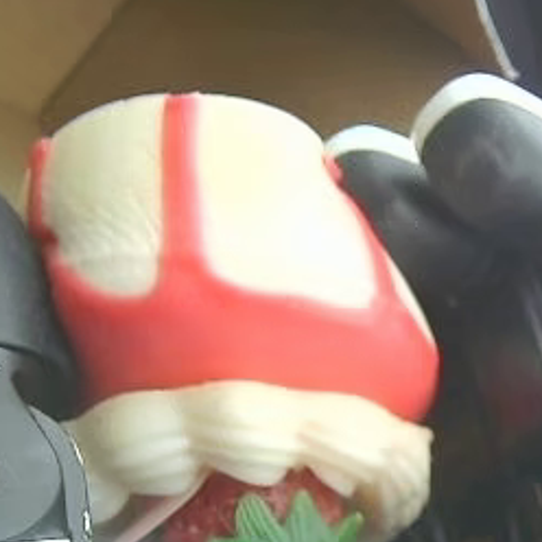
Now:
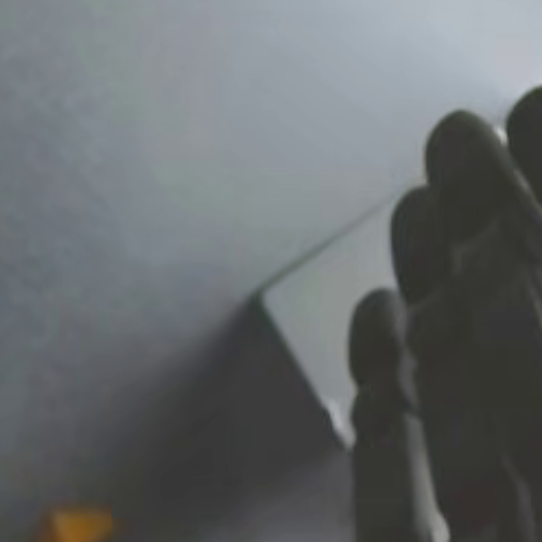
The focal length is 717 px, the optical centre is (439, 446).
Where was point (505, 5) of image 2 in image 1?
out of view
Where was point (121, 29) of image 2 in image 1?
out of view
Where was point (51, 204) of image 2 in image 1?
out of view
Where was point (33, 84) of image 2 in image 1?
out of view
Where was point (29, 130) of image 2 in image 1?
out of view
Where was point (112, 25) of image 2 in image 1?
out of view
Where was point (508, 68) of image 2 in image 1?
out of view
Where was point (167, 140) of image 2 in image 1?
out of view
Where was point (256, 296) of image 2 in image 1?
out of view
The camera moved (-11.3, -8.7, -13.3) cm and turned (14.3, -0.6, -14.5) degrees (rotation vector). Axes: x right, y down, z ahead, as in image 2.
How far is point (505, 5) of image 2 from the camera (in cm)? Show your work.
In image 1: out of view, so can't triangulate
Estimated depth ≈ 26.3 cm
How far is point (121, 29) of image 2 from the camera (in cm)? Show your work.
In image 1: out of view, so can't triangulate
Estimated depth ≈ 20.1 cm
